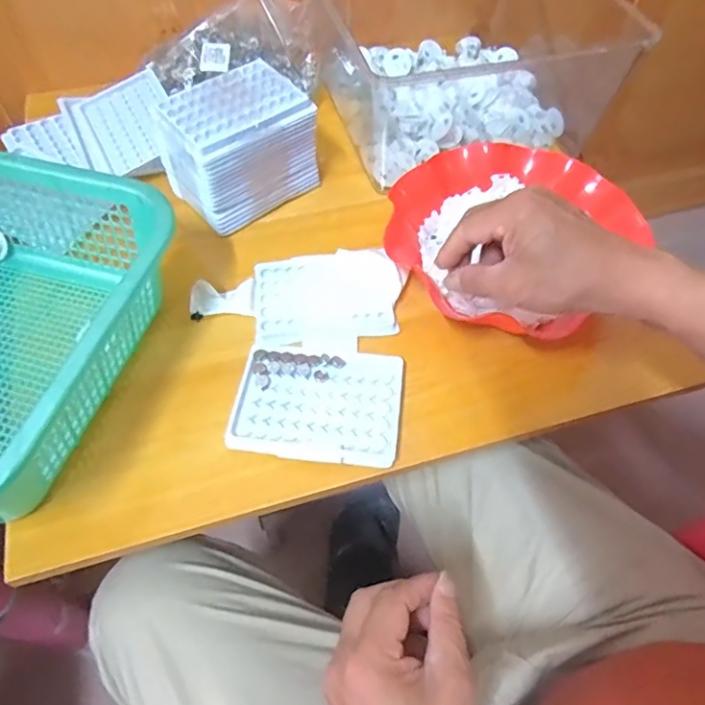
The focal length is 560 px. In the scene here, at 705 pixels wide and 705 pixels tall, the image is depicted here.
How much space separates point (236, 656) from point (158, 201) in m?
0.357

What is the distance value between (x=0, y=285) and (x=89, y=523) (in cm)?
26.0

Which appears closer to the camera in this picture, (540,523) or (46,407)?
(46,407)

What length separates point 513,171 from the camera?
564 mm

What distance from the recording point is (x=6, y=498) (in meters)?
0.386

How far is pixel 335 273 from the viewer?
0.536 metres

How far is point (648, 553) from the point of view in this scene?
0.460 metres

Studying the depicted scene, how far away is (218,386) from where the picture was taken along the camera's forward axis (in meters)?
0.488

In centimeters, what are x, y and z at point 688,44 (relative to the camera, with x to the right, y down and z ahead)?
(62.6, -57.4, 104.7)

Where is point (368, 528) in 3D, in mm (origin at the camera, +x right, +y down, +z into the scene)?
(25, 276, 880)

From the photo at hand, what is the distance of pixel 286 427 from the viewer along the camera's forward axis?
1.447ft

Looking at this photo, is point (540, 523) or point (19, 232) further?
point (19, 232)

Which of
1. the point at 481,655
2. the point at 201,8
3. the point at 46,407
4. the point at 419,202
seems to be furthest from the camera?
the point at 201,8

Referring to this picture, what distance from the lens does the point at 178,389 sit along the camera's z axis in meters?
0.482

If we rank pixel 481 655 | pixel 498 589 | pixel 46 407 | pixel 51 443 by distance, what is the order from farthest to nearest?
pixel 498 589, pixel 481 655, pixel 51 443, pixel 46 407

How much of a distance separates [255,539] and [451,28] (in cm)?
80.7

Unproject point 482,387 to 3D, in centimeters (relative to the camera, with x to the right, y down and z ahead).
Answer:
(11.1, 3.0, 48.0)

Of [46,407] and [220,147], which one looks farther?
[220,147]

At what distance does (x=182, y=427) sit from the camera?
0.465 metres

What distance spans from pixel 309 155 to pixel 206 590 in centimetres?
42.3

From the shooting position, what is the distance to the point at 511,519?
497 millimetres

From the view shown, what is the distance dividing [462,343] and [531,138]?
0.294 m

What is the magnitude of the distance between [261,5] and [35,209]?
343 mm
